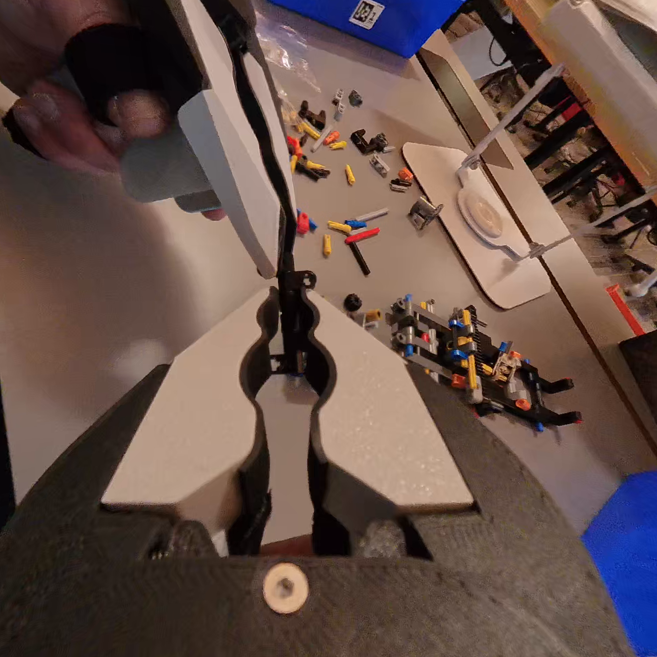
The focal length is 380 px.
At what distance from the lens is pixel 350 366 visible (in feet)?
0.313

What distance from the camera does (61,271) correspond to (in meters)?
0.179

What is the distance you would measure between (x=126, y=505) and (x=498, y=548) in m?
0.060

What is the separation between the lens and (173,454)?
0.225 feet

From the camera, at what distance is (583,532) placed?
0.334 meters

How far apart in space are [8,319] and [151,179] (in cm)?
9.5

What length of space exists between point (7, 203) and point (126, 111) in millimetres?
106

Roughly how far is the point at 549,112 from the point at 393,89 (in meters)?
4.668

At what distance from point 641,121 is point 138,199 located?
0.391m

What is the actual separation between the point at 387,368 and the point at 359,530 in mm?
37

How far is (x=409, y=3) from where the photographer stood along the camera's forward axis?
1.654 ft

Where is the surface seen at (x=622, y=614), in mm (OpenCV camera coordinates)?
(153, 152, 217)

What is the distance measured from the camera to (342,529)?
204mm

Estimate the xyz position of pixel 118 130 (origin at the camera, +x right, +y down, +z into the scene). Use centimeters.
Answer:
(-9.1, -8.5, 15.2)

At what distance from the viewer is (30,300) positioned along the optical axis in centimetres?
16.5

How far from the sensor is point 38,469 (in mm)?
142

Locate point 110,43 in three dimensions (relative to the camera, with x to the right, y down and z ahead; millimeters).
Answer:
(-74, -96, 120)

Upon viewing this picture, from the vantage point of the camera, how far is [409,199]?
414 millimetres
